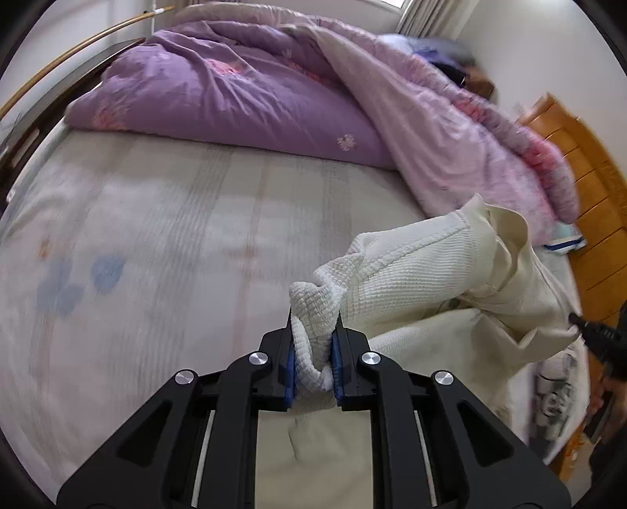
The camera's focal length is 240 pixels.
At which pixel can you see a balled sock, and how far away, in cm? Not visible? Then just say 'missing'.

missing

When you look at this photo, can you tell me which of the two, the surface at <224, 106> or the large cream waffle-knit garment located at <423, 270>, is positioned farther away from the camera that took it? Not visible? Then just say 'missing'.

surface at <224, 106>

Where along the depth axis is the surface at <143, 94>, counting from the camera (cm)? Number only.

28.5

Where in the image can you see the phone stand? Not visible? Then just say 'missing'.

missing

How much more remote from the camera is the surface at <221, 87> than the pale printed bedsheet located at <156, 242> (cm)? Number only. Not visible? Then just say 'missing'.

7.0

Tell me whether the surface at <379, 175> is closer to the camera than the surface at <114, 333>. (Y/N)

N

